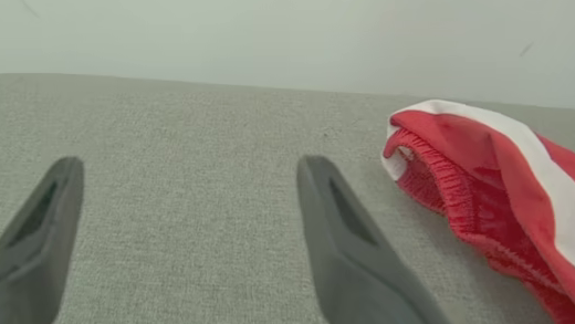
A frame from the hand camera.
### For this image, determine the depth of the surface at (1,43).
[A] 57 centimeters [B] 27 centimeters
[A] 57 centimeters

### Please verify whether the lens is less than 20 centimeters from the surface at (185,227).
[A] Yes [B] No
[B] No

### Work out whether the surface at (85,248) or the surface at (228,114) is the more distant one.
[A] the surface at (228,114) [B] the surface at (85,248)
[A] the surface at (228,114)

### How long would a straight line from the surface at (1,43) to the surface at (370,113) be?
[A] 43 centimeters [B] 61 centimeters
[A] 43 centimeters

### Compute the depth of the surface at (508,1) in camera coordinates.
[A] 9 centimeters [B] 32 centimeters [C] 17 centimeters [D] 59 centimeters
[D] 59 centimeters

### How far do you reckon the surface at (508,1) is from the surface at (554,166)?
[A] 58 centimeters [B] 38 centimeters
[B] 38 centimeters

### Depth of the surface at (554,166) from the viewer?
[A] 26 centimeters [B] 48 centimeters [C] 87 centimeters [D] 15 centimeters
[A] 26 centimeters

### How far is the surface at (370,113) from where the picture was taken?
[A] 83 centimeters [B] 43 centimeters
[B] 43 centimeters

